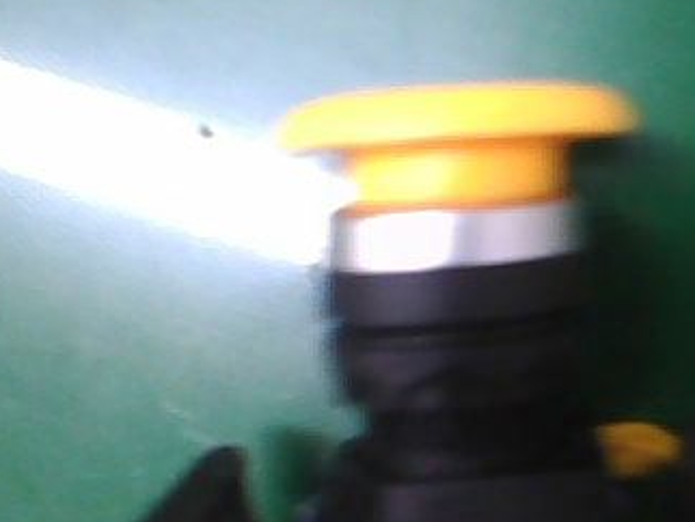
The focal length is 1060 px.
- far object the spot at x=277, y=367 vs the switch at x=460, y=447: the spot at x=277, y=367
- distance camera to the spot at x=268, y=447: 14 centimetres
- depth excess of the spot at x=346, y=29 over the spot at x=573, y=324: 3 centimetres
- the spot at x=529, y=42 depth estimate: 13 centimetres
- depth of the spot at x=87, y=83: 14 centimetres
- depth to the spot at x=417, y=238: 11 centimetres
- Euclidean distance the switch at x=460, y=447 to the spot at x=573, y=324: 2 centimetres
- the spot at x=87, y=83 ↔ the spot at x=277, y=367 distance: 4 centimetres
